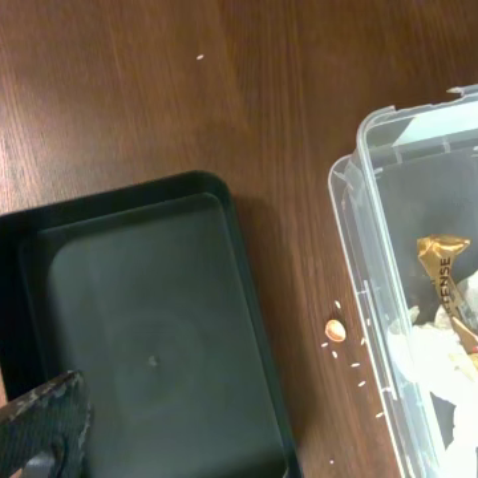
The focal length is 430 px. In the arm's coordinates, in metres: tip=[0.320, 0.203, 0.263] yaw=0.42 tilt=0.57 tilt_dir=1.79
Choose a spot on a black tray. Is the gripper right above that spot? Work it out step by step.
Black tray: pixel (114, 271)
Spot straight below the gripper: (261, 314)
Offset right in the image ≈ -0.120 m
Offset up in the image ≈ 0.034 m
Image right, in the arm's axes = (cos(yaw), sin(yaw)) = (cos(0.42), sin(0.42)) = (0.913, 0.408)
Image up, in the arm's axes = (-sin(yaw), cos(yaw)) = (-0.408, 0.913)
Move = offset right · image right + offset up · image up = -0.120 · (0.913, 0.408) + 0.034 · (-0.408, 0.913) = (-0.123, -0.018) m
Target = tip + move = (0.320, 0.203) + (-0.123, -0.018) = (0.197, 0.185) m
Length of the move = √((-0.123)² + (-0.018)²) = 0.124 m
Lined up (within 0.02 m)? 0.124 ≥ 0.02, so no
